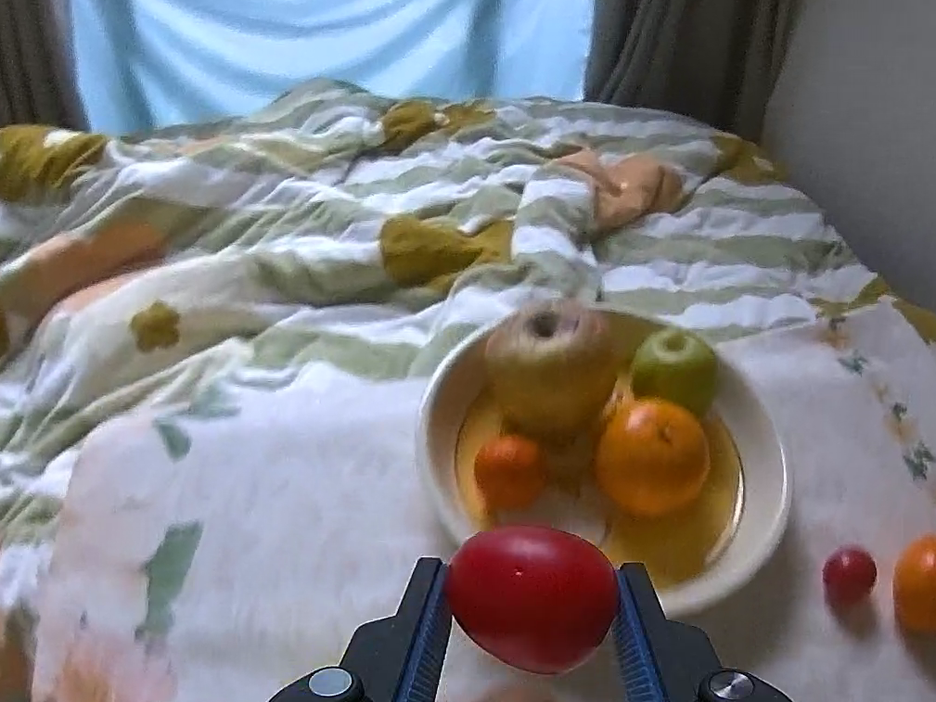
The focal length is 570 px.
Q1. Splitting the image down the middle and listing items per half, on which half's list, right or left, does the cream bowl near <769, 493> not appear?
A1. Left

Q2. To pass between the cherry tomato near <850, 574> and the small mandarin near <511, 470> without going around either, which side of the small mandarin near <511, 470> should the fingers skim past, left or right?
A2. Right

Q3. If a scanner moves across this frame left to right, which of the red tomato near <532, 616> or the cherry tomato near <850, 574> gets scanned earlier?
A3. The red tomato

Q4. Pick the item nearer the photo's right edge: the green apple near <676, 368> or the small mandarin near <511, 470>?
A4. The green apple

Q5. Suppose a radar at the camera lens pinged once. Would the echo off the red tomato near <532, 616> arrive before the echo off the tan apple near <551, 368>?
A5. Yes

